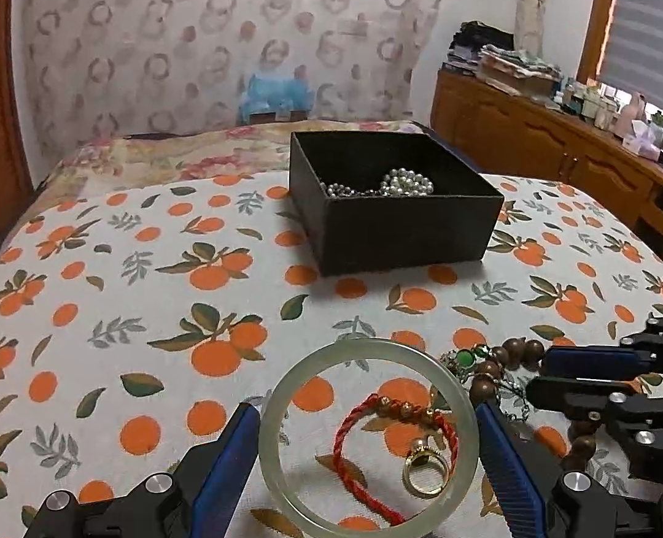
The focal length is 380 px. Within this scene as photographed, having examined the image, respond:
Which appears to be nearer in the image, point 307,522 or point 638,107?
point 307,522

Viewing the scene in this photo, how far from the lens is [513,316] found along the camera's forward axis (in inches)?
9.06

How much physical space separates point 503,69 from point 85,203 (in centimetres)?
188.4

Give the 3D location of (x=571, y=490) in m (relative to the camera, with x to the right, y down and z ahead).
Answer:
(0.051, 0.046, 0.058)

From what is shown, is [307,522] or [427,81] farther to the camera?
[427,81]

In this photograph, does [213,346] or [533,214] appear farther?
[533,214]

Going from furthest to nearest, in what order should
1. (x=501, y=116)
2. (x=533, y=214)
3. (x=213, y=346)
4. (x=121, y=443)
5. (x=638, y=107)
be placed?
1. (x=501, y=116)
2. (x=638, y=107)
3. (x=533, y=214)
4. (x=213, y=346)
5. (x=121, y=443)

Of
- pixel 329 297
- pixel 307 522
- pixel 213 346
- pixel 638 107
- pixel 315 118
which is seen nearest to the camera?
pixel 307 522

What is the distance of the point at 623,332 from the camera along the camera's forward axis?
0.224 meters

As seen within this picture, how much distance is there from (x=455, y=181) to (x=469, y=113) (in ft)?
6.271

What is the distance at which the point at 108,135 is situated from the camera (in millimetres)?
1756

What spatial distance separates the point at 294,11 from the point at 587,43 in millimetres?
1551

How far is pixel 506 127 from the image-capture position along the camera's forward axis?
5.370 ft

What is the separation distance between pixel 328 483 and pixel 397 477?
1.20 inches

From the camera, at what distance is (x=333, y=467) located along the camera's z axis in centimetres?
14.7

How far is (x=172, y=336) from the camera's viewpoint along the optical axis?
0.653 feet

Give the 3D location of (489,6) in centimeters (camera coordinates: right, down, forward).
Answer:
(93.0, -171.2, 181.9)

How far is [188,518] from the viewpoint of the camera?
0.062 meters

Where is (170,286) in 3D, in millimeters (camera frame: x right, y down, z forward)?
(-105, 9, 231)

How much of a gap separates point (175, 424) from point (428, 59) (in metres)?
2.410

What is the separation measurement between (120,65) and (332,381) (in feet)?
6.955

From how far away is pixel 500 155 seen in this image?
1.711m

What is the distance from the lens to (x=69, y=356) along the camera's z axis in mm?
180
